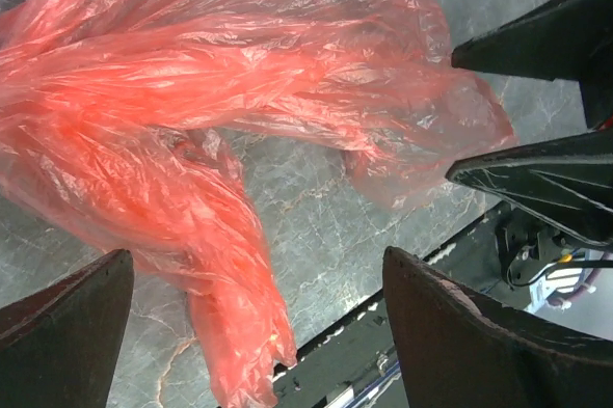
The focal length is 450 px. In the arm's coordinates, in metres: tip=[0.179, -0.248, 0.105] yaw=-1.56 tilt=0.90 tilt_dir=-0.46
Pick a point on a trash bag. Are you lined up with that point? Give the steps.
Trash bag: at (155, 47)
Where the gripper would land, going straight down: (192, 234)
Offset right in the picture ≈ -0.012 m
Offset up in the picture ≈ 0.080 m
Picture right, in the arm's axes = (cos(yaw), sin(yaw)) = (cos(-1.56), sin(-1.56)) = (0.011, -1.000)
Picture up, in the arm's axes = (-sin(yaw), cos(yaw)) = (1.000, 0.011)
Move = offset right × picture right + offset up × picture up = -0.012 × (0.011, -1.000) + 0.080 × (1.000, 0.011) = (0.080, 0.013) m
Target = tip + move = (0.179, -0.248) + (0.080, 0.013) = (0.259, -0.235) m
Distance to move = √(0.080² + 0.013²) = 0.081 m
Lined up (within 0.02 m)? 0.081 ≥ 0.02, so no
